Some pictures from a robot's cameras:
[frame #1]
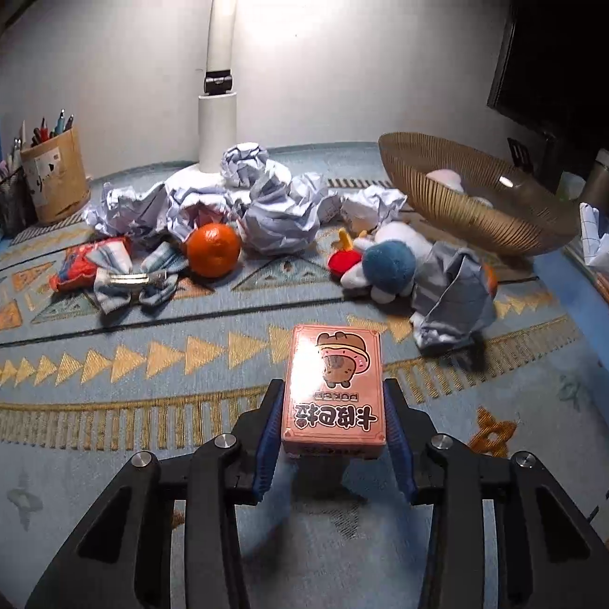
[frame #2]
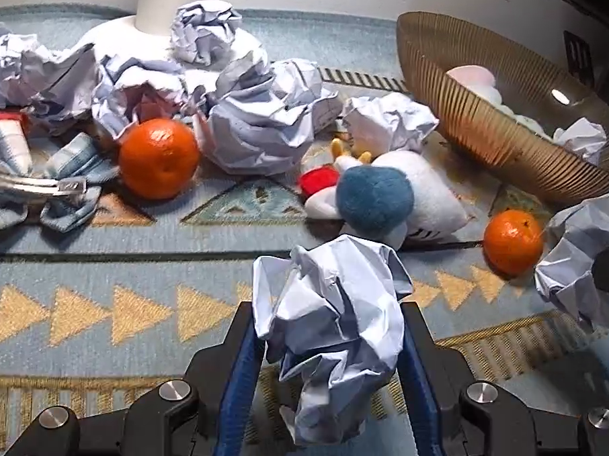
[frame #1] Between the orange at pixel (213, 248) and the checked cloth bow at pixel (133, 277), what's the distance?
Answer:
Roughly 65 millimeters.
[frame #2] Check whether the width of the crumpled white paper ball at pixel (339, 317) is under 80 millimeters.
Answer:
Yes
